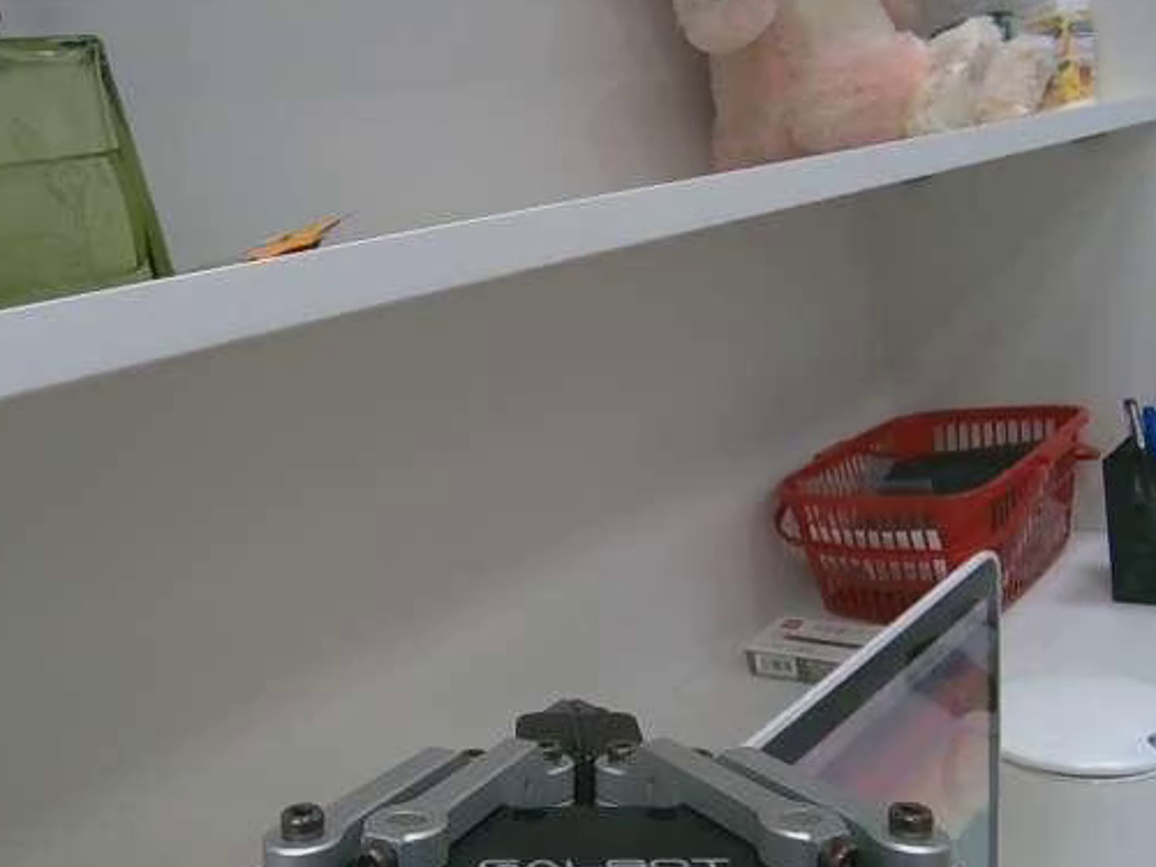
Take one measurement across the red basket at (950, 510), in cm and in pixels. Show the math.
Real size ≈ 24.2 cm
Edges: (783, 535), (1074, 492)
Size in pixels = √((1074 - 783)² + (535 - 492)²) = 294 px
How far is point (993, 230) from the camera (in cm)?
77.3
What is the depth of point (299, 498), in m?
0.494
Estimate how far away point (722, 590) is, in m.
0.734
